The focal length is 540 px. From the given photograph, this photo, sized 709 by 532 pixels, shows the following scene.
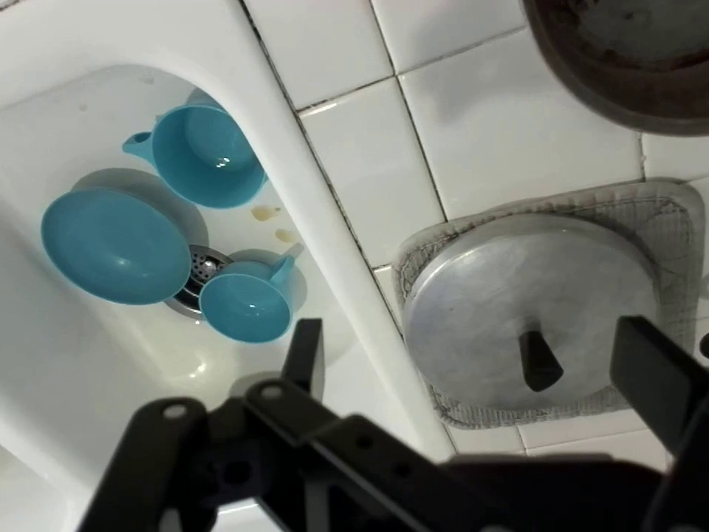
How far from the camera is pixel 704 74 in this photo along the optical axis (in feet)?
0.798

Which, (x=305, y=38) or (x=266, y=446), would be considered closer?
(x=266, y=446)

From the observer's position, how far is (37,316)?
0.564 metres

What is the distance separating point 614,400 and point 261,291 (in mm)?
360

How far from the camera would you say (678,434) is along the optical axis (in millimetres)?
126

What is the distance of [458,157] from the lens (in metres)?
0.297

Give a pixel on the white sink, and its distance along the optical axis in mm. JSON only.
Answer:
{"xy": [308, 193], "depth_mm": 314}

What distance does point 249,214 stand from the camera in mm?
558

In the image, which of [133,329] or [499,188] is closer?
[499,188]

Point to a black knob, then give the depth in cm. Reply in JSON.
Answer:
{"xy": [539, 362], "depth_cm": 30.2}

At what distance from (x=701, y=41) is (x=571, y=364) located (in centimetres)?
19.1

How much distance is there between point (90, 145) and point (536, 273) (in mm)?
417

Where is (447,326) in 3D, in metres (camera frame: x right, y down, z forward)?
(0.057, 0.037, 0.328)

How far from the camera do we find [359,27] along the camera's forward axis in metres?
0.260

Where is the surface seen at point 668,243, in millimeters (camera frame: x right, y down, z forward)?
(182, -13, 308)

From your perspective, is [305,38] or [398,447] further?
[305,38]

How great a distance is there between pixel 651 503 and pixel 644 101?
0.674 feet

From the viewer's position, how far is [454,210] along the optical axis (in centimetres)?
31.6

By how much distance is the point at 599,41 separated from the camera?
252 millimetres

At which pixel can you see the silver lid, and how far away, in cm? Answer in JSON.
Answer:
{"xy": [478, 288], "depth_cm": 30.9}
